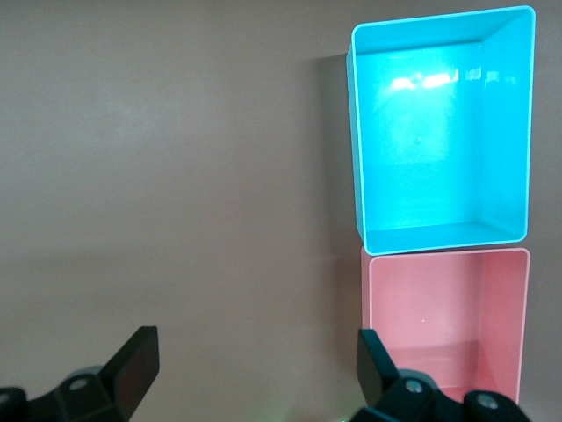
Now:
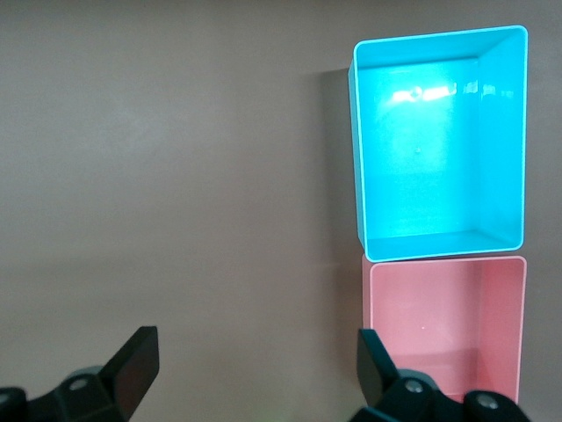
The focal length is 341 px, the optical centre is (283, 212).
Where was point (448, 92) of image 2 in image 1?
[449, 79]
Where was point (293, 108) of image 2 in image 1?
[289, 96]
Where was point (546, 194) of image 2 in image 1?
[550, 184]
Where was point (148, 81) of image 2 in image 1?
[138, 69]
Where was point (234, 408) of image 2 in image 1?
[231, 402]
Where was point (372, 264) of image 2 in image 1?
[371, 257]
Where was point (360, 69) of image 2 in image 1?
[358, 54]
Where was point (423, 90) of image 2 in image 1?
[424, 76]
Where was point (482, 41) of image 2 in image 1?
[487, 24]
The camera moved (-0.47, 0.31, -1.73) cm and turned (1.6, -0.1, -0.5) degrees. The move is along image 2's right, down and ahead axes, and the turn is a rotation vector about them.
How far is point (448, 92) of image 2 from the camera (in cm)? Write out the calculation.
Match in image 1: (449, 79)
Lens distortion: small
Corrected for the turn = (449, 79) rotated by (-1.6, 0.1, 0.5) degrees = (449, 91)
Shift in x = 449 - 448 = 1 px, too small to triangulate
Estimated depth ≈ 57.5 cm
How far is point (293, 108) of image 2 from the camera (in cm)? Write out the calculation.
Match in image 1: (289, 96)
Lens distortion: small
Corrected for the turn = (289, 96) rotated by (-1.6, 0.1, 0.5) degrees = (291, 107)
Shift in x = 291 - 293 = -2 px, too small to triangulate
Estimated depth ≈ 58.2 cm
